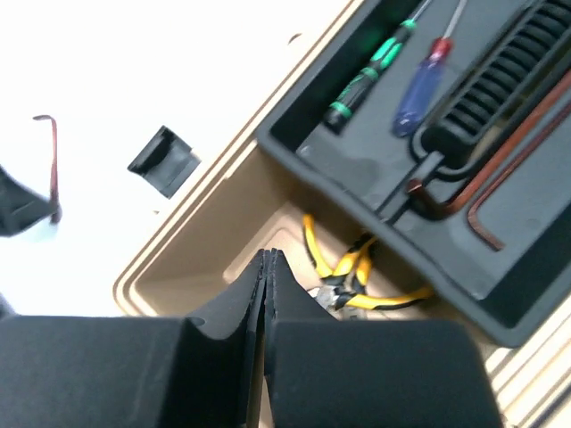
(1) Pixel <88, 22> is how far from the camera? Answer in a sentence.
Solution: The range from the camera to pixel <88, 22> is 49.4 cm.
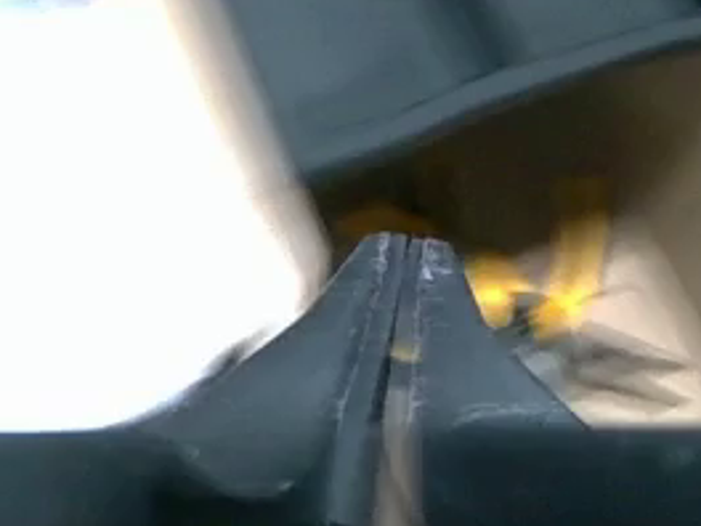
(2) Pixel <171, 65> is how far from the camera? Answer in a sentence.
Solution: The range from the camera to pixel <171, 65> is 27.4 cm.
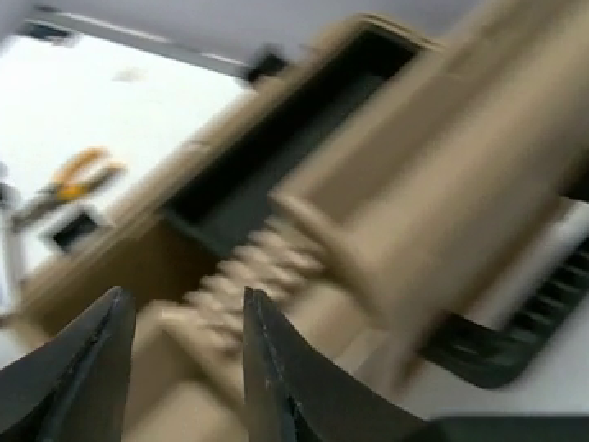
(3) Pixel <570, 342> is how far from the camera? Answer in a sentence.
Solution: The range from the camera to pixel <570, 342> is 60.8 cm.
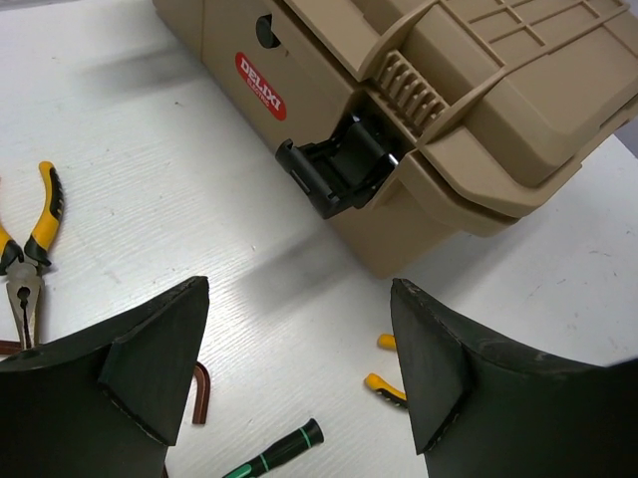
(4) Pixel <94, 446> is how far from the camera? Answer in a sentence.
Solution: The range from the camera to pixel <94, 446> is 7.5 cm.
